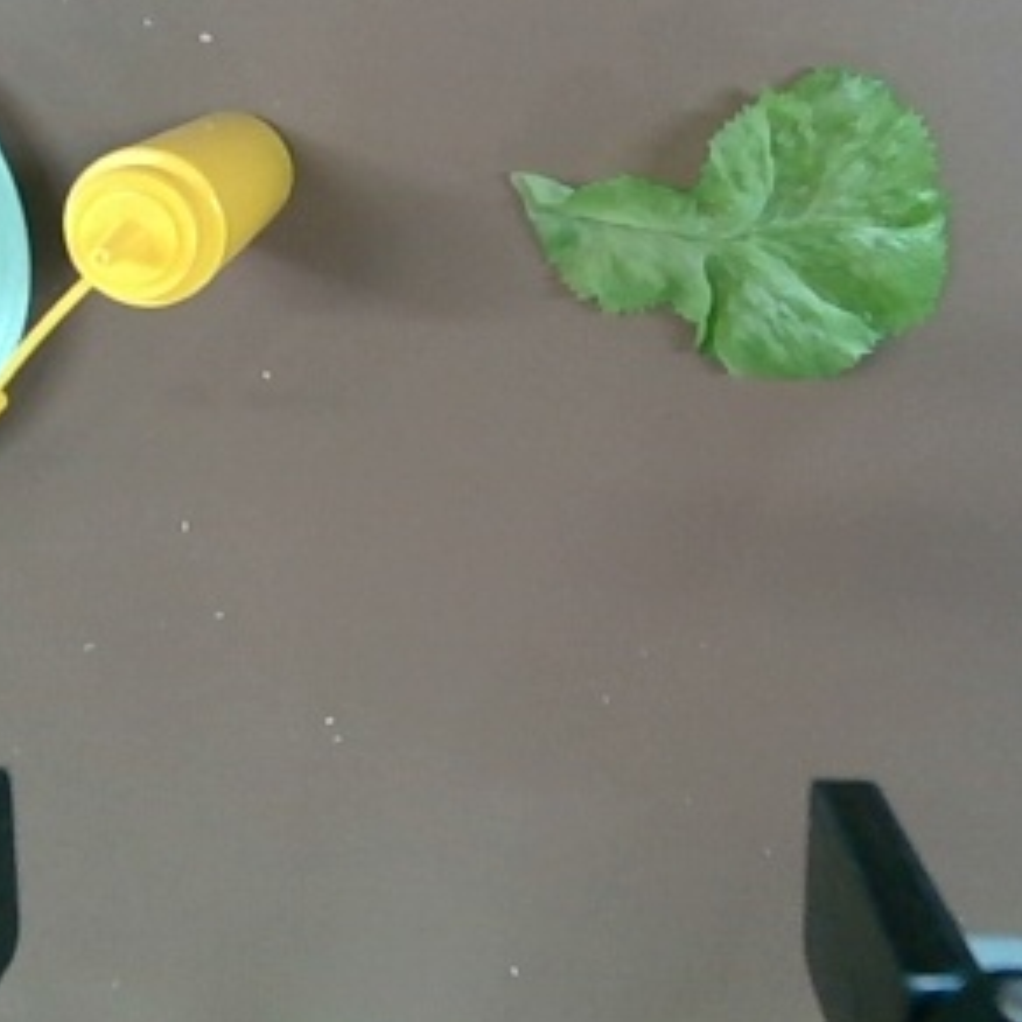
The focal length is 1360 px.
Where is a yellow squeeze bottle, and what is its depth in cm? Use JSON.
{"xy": [166, 208], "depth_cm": 38.6}
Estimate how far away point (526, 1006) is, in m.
0.623
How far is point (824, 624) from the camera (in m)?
0.575
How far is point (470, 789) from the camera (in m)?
0.596
